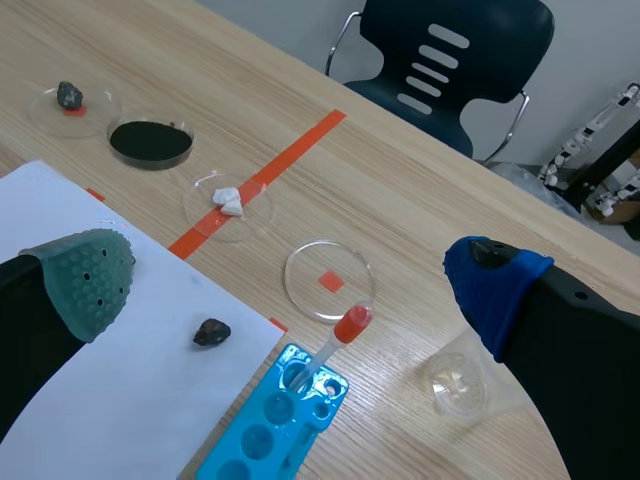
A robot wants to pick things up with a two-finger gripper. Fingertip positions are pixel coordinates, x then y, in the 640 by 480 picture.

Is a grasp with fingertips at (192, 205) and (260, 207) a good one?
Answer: Yes

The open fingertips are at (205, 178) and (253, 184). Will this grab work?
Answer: No

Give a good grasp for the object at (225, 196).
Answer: [[202, 201], [252, 206]]

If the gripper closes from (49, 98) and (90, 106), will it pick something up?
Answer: Yes

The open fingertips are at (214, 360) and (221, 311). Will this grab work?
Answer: Yes

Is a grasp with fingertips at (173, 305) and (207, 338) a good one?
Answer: No

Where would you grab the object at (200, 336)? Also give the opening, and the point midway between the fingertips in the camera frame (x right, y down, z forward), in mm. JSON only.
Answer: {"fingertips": [[209, 357], [214, 312]], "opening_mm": 38, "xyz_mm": [-93, 79, 320]}

